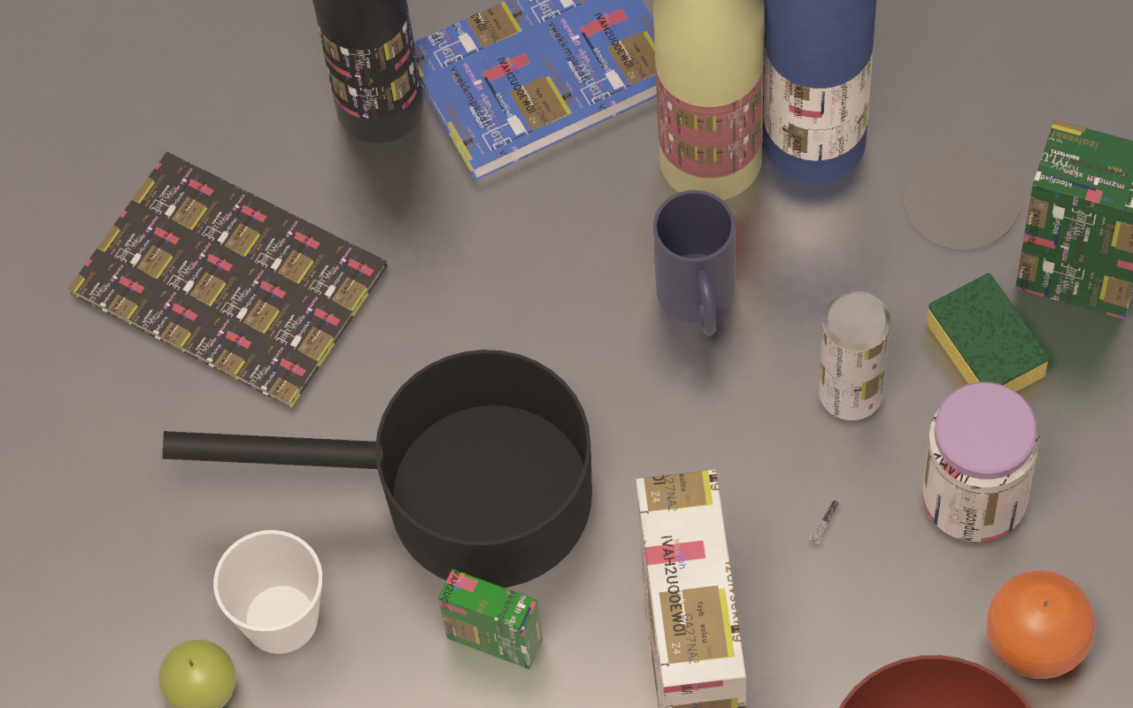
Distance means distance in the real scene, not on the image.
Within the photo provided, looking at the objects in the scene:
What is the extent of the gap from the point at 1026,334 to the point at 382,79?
57.2 centimetres

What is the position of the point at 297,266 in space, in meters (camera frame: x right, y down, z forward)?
(-0.226, -0.073, 2.704)

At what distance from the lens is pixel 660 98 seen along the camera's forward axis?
262.7cm

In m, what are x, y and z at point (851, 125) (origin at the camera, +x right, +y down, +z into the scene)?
(0.237, -0.190, 2.662)

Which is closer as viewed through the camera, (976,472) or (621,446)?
(976,472)

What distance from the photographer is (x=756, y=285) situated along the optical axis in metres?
2.69

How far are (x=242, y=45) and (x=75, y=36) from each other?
0.15m

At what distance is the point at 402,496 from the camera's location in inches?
102.83

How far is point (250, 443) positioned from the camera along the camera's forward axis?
2.52 m

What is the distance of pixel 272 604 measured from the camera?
2.58m

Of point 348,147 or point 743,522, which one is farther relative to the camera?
point 348,147

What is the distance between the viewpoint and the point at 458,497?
2609 mm

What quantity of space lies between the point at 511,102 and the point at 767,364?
1.071 ft

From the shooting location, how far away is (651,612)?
239.1 centimetres

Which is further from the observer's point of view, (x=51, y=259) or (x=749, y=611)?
(x=51, y=259)

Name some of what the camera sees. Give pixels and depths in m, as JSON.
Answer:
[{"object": "pot", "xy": [458, 465], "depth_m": 2.622}, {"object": "cup", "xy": [271, 589], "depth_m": 2.580}]

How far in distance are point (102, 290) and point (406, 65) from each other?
31.8 centimetres

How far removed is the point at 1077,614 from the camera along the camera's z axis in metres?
2.47
